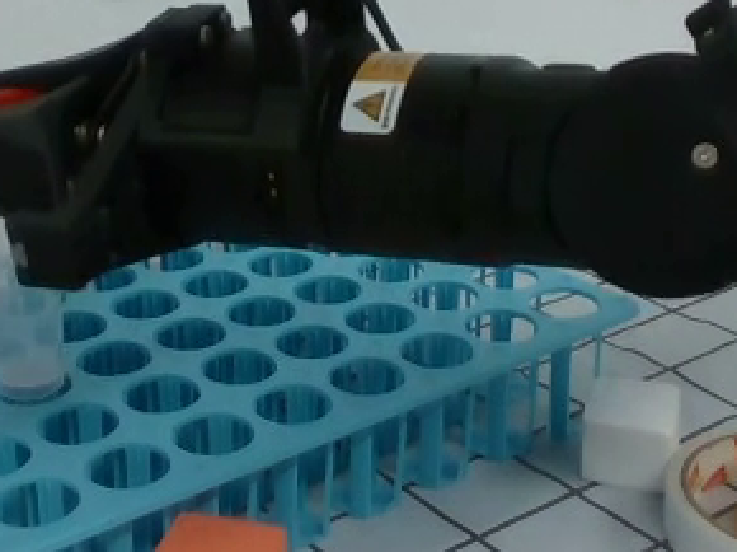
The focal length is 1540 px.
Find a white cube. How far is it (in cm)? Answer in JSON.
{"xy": [634, 428], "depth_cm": 58.4}
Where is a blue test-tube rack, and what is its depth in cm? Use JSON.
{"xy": [247, 395], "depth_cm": 53.8}
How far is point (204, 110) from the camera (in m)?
0.446
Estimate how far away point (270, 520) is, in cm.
53.1
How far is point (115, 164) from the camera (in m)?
0.439
